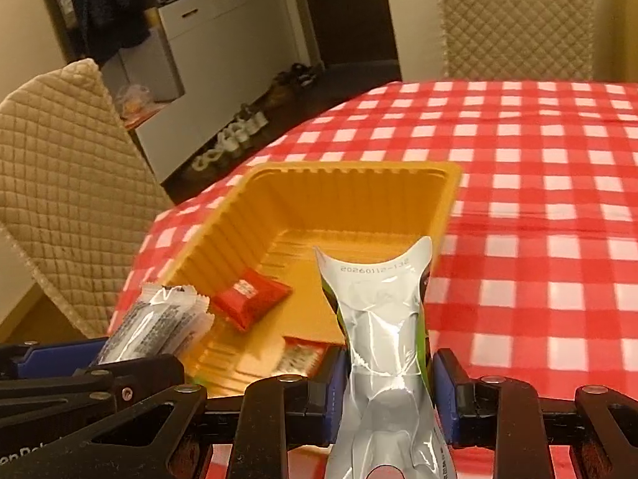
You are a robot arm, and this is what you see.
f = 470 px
Is the red candy wider than 60 millimetres in width? Return a boolean.
False
the spot where the red candy @ <251, 296> is: what camera-relative move (left/right, up/down, forward/back) gets the small red-and-white packet @ <301, 355> there? Measure in millimeters.
Left 52 millimetres; up 35 millimetres; forward 55 millimetres
